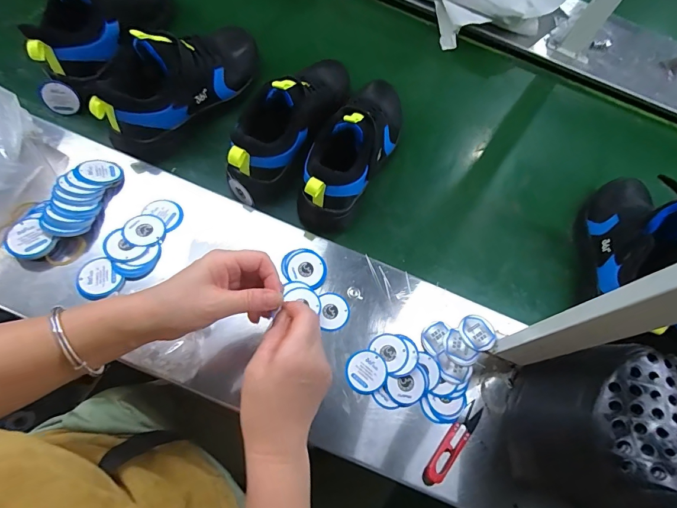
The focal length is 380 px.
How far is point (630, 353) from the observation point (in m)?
0.36

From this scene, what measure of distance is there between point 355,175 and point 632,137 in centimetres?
58.4

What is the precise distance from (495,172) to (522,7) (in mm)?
326

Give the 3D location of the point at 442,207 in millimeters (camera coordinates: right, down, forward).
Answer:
(171, -75, 612)

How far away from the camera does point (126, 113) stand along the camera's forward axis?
0.50 meters

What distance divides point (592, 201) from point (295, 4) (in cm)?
72.1

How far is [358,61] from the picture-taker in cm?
88.7

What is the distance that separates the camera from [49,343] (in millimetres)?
315

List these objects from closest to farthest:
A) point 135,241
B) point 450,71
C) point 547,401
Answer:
1. point 547,401
2. point 135,241
3. point 450,71

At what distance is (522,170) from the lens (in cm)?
66.4

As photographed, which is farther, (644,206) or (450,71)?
(450,71)

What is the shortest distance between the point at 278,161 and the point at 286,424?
34.1 cm

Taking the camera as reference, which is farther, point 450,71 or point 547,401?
point 450,71

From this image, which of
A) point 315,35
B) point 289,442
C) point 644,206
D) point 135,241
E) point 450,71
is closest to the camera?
point 289,442

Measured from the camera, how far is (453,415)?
44.6 cm

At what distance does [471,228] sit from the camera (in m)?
0.61

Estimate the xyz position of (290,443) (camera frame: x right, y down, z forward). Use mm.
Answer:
(-38, 151, 304)

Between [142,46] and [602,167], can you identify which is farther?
[602,167]

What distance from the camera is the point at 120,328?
12.55 inches

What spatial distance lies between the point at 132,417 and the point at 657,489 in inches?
20.76

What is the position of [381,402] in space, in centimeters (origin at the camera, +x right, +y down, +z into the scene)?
(5.2, 17.5, 44.6)

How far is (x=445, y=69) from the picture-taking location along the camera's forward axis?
75.3 centimetres

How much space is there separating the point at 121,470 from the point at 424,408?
32.0 cm
